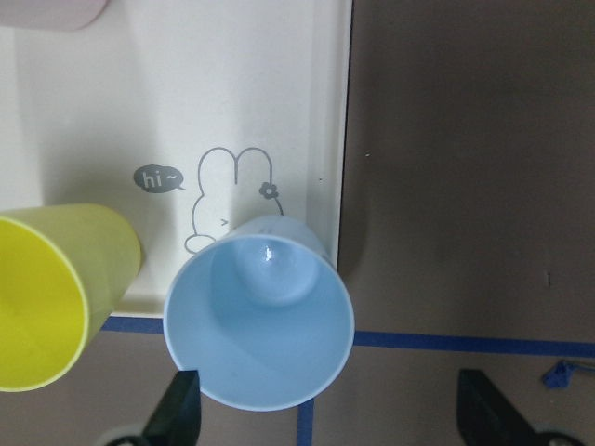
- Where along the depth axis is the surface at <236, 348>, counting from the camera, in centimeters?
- It's roughly 20.9 centimeters from the lens.
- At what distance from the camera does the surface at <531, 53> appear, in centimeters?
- I'd estimate 22.4 centimeters.
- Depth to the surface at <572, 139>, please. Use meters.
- Approximately 0.233 meters.
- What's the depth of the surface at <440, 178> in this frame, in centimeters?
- The depth is 24.1 centimeters.
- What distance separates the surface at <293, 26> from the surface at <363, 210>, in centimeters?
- Somewhere around 10.5 centimeters.
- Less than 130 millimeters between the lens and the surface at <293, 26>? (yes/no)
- No
